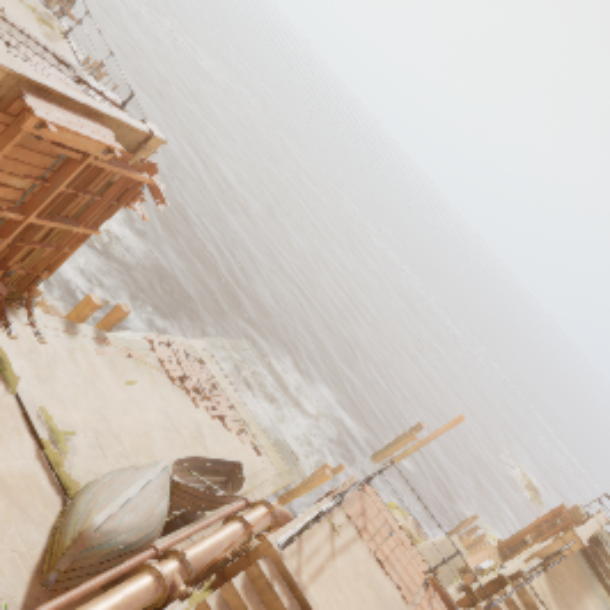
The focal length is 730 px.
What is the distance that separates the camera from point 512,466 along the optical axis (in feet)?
239

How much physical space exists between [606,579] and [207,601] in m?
18.6

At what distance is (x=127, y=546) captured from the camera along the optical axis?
13132mm

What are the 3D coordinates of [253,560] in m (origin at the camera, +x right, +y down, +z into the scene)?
(-0.92, 4.13, 12.24)

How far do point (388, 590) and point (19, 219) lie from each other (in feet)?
33.9

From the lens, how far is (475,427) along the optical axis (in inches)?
2973

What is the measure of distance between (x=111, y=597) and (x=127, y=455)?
21.3ft

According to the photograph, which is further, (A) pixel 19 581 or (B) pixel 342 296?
(B) pixel 342 296

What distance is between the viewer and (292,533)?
12901 millimetres

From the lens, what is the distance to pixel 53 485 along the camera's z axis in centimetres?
1394

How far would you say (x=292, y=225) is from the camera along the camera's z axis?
70199 millimetres

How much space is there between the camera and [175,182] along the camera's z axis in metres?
48.3

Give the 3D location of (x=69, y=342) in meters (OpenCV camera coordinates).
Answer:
(-6.28, 0.98, 18.81)

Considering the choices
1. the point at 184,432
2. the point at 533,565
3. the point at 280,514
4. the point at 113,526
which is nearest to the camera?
the point at 113,526

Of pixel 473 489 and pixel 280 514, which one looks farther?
pixel 473 489

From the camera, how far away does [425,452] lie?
2115 inches

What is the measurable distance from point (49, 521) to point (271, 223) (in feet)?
170

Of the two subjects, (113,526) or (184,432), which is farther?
(184,432)

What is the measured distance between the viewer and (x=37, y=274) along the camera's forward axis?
55.7 feet

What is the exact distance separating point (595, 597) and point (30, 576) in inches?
690

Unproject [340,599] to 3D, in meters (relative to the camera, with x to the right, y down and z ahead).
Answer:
(0.49, 4.92, 12.90)

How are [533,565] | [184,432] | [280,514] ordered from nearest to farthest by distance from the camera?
[280,514] < [533,565] < [184,432]

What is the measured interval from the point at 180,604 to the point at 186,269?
28697 millimetres
